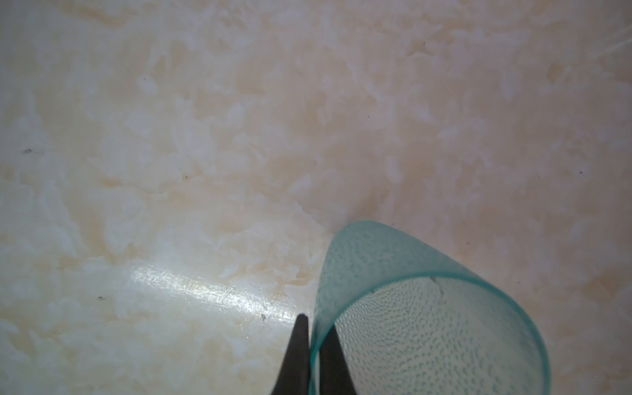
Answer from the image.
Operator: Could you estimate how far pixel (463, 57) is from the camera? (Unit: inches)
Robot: 8.6 inches
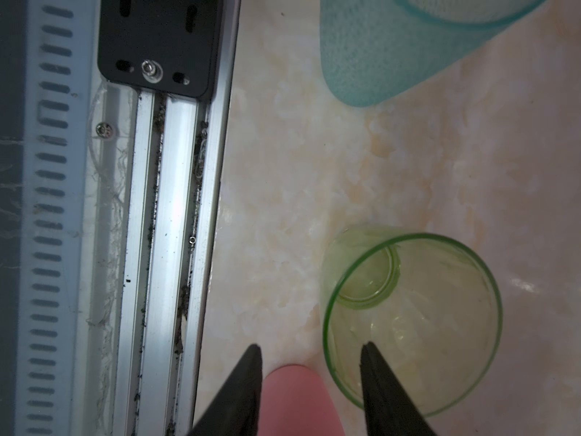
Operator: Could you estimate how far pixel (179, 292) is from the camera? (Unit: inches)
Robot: 7.8 inches
